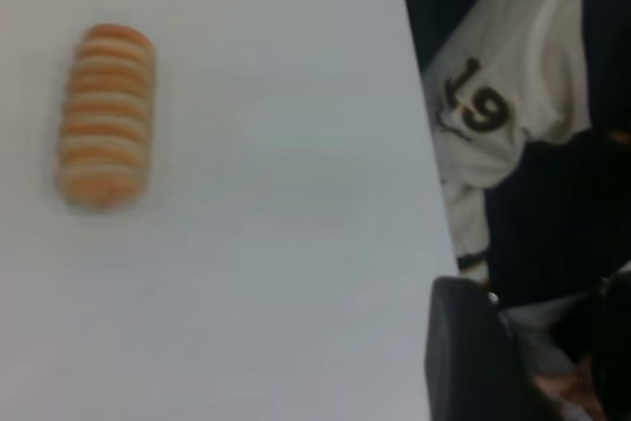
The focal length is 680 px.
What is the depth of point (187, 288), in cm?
47.1
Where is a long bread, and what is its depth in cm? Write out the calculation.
Position in the image: (106, 115)
Endpoints: (98, 210), (114, 25)
Span in the image = sqrt((114 - 98)**2 + (210 - 25)**2) = 186 px
Actual span ~ 14.1 cm
Distance = focal length * actual span / span in the image = 680 * 14.1 / 186 = 51.5 cm
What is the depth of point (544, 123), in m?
0.647
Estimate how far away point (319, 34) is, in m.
0.601
